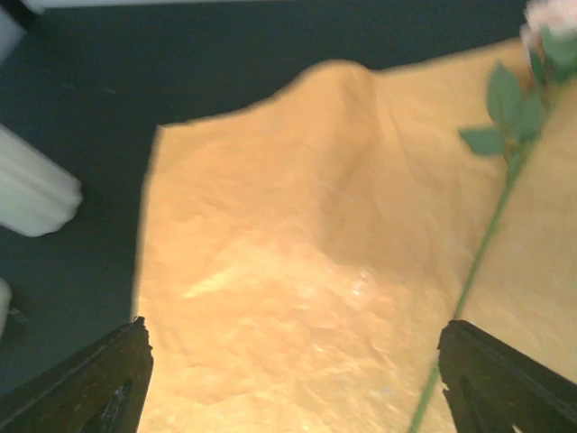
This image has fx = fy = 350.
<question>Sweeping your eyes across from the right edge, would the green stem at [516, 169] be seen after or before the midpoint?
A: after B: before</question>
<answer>B: before</answer>
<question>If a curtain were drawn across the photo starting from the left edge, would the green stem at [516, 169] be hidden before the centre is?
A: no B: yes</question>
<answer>A: no</answer>
